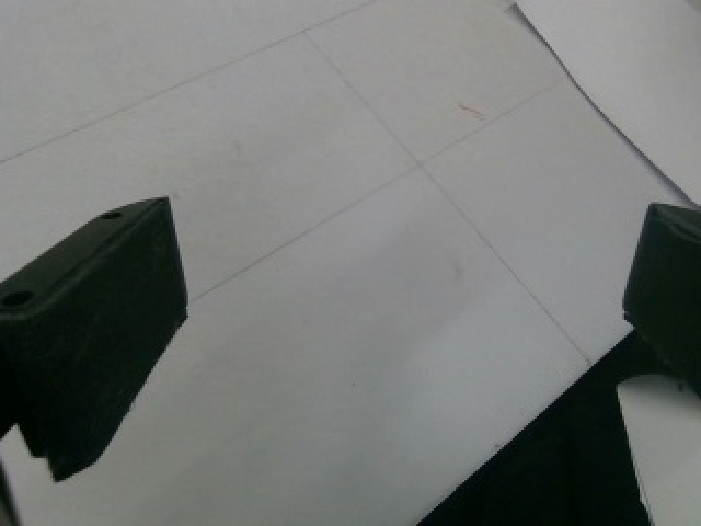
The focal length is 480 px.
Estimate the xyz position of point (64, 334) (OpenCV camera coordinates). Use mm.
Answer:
(-37, 9, 63)

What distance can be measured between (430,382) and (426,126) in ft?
0.378

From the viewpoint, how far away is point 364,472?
15.8cm

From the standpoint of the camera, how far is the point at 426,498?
0.512 ft

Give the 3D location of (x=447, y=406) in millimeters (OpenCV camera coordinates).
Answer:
(35, 51, 168)

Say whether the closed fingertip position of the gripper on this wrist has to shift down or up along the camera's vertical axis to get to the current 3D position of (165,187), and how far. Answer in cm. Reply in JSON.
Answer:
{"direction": "up", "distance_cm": 2.6}

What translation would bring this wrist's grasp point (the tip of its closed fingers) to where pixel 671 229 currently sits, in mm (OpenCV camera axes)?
(40, -1, -36)

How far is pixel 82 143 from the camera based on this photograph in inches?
7.86

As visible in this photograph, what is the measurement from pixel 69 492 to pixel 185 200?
107 millimetres

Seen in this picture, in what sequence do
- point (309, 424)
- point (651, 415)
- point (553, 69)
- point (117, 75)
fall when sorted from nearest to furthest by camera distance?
point (309, 424) → point (651, 415) → point (117, 75) → point (553, 69)

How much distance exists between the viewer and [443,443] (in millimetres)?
163

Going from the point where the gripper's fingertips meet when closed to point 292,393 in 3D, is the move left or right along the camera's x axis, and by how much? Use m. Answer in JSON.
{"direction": "left", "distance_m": 0.030}

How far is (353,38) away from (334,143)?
64mm

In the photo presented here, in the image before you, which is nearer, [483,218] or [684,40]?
[483,218]

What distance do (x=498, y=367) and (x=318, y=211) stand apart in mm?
93

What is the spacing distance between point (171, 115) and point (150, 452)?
136 mm

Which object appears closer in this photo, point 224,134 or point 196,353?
point 196,353

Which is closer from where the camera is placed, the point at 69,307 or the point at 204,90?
the point at 69,307

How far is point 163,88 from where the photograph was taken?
8.42 inches

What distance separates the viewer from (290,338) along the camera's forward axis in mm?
174

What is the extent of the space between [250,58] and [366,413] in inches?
6.60

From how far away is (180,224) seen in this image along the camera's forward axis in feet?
0.620

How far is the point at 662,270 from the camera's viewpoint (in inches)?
2.88

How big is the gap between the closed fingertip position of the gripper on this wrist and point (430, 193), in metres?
0.101

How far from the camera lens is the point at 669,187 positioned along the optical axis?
21.2cm

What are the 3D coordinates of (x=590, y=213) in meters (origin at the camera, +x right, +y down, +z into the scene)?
(0.106, -0.022, 0.204)

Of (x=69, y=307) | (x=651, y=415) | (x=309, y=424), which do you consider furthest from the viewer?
(x=651, y=415)
